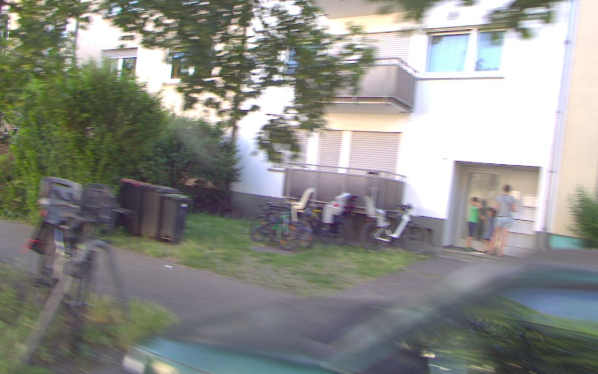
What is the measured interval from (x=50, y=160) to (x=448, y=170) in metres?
9.21

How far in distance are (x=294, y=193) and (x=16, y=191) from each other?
6.67 meters

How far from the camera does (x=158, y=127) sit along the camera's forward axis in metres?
9.20

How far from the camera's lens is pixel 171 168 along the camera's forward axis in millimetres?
14294

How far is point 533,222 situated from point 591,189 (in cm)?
197

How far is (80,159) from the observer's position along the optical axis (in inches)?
336

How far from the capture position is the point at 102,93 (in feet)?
28.1

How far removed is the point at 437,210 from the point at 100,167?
8.22 meters

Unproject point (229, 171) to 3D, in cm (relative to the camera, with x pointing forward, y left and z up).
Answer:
(1455, 213, 45)

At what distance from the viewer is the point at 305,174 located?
1293 centimetres

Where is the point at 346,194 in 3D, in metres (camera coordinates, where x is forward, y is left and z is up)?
(11.36, -1.16, -0.17)

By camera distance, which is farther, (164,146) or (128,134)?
(164,146)

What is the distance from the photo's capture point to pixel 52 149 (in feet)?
29.1

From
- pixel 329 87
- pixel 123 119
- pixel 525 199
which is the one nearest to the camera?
pixel 329 87

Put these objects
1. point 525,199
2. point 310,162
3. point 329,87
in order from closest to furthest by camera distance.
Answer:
point 329,87 < point 525,199 < point 310,162

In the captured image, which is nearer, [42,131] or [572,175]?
[42,131]

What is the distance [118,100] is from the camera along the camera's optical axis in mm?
8935

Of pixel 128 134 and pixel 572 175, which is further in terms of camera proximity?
pixel 572 175

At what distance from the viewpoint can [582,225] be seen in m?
10.4

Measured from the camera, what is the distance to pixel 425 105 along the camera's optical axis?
12.7 m

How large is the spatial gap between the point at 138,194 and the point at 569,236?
949cm

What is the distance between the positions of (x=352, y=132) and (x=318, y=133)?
23.9ft

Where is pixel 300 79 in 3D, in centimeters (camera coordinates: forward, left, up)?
(607, -3, 132)
